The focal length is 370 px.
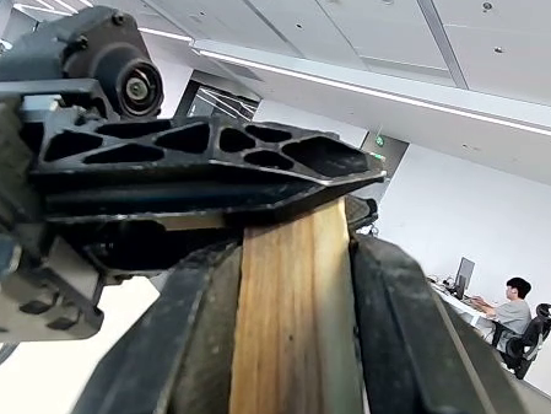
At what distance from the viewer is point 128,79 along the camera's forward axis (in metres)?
0.172

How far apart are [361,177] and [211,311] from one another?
0.165 ft

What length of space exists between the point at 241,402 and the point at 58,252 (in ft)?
0.200

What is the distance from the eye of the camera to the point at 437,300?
0.068 m

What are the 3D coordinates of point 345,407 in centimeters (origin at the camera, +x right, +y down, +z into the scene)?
(1.4, 4.1, 7.6)

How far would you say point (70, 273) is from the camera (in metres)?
0.107

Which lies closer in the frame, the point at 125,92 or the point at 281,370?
the point at 281,370

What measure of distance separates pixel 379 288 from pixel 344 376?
0.066 ft

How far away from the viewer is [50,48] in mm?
155

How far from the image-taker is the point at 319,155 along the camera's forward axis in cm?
10.2

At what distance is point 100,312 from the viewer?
0.119 m

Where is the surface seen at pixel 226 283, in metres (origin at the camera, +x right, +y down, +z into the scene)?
(-0.011, 0.017, 0.083)

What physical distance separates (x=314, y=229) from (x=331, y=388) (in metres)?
0.035

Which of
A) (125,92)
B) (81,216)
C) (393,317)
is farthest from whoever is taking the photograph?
(125,92)

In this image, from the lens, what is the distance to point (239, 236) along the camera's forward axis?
0.097 metres

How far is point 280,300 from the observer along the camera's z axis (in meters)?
0.084

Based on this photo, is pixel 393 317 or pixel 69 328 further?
pixel 69 328

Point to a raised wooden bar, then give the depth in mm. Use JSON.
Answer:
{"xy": [287, 358], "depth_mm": 81}
